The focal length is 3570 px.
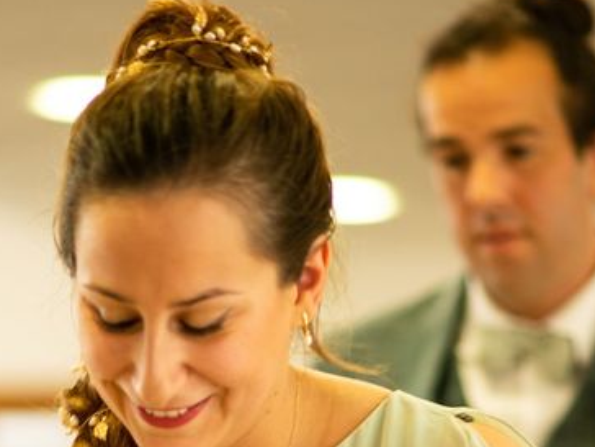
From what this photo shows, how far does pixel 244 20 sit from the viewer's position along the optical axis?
3702mm

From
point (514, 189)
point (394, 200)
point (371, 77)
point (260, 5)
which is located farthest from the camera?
point (394, 200)

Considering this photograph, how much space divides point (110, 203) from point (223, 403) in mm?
219

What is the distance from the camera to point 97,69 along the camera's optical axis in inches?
472

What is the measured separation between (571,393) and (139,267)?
2747 millimetres

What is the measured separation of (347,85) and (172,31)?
344 inches

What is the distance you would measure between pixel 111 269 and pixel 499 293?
9.30 ft

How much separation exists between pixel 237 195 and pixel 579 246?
2.70 metres

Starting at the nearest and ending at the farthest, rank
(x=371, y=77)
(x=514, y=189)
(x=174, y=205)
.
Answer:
(x=174, y=205) < (x=514, y=189) < (x=371, y=77)

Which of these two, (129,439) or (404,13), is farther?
(404,13)

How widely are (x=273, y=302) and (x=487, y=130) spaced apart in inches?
104

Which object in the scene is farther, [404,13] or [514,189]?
[404,13]

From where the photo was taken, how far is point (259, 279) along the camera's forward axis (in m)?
3.28

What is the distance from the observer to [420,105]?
617 centimetres

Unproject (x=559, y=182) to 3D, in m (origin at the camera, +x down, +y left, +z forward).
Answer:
(-0.07, -0.44, 5.96)

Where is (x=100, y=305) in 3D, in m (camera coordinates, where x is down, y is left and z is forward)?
(0.07, 0.18, 3.23)

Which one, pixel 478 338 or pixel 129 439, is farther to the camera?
pixel 478 338

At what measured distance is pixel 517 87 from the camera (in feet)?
19.7

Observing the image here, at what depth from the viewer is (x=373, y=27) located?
35.7 ft

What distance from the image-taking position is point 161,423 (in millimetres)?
3265

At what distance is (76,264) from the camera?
3367 mm

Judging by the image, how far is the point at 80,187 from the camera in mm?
3338

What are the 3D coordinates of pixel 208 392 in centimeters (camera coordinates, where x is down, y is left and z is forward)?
(15, 8, 328)
